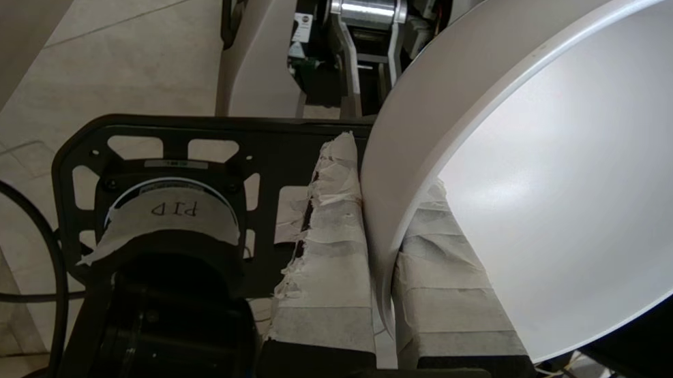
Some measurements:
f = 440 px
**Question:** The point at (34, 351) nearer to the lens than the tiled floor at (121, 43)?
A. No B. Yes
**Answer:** A

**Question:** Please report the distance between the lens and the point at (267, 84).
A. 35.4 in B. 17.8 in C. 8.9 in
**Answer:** A

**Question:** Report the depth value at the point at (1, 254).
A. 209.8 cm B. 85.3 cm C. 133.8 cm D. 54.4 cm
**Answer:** C

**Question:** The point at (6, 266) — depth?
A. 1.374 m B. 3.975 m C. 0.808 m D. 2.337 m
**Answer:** A

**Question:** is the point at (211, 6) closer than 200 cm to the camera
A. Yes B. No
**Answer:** A

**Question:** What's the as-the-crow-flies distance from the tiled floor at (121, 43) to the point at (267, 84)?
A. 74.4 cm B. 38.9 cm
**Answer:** B

